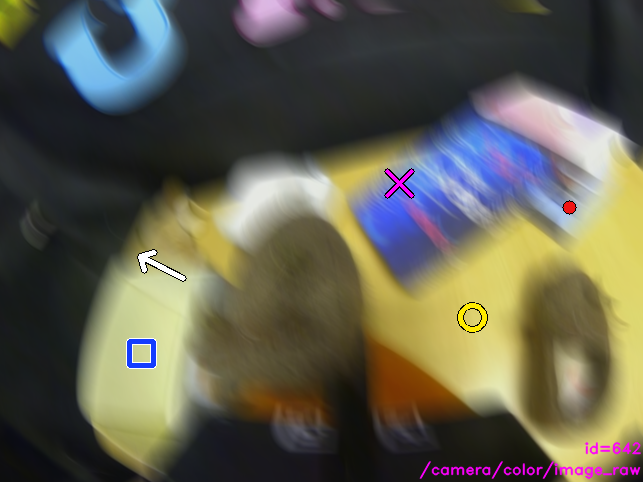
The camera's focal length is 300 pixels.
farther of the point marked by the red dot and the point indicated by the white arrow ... The point indicated by the white arrow.
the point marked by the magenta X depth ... 42.4 centimeters.
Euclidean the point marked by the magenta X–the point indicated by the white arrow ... 68.9 centimeters.
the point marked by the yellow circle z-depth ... 31.7 centimeters.
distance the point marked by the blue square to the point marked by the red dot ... 66.0 centimeters.
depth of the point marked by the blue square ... 35.8 centimeters.
